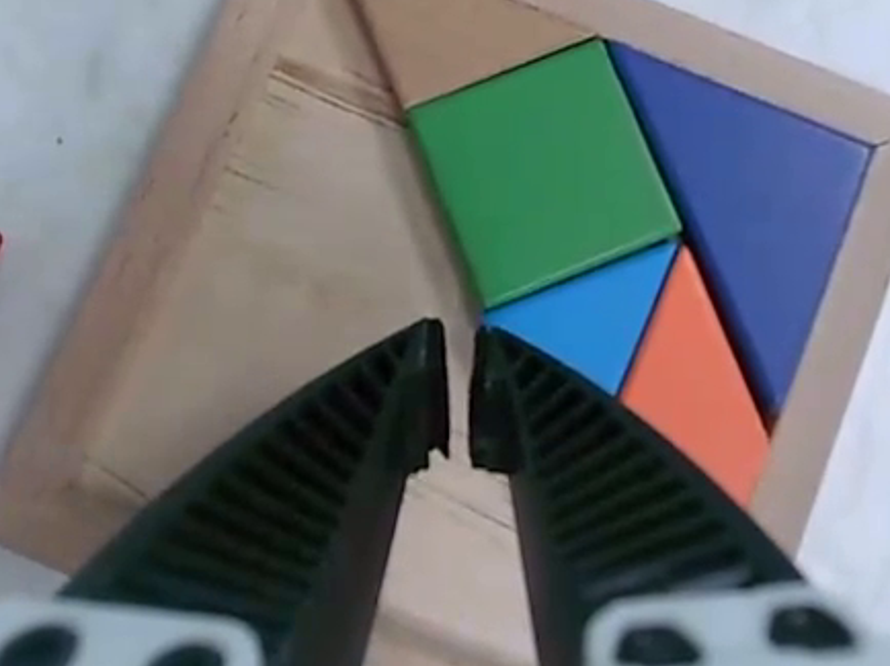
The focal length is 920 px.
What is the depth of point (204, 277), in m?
0.150
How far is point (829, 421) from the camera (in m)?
0.142
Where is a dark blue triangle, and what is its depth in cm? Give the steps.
Location: (753, 212)
Edge pixels: (688, 236), (873, 158)
Span in the image = √((873 - 688)² + (236 - 158)²) = 201 px
Real span ≈ 3.3 cm
Distance = focal length · real span / span in the image = 920 · 3.3 / 201 = 15.1 cm
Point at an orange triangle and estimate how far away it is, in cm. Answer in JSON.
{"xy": [702, 386], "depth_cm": 14.1}
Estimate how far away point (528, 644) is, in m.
0.142
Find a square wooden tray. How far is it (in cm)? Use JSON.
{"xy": [201, 160], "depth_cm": 15.0}
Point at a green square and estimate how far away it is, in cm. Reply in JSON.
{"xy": [544, 169], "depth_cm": 14.6}
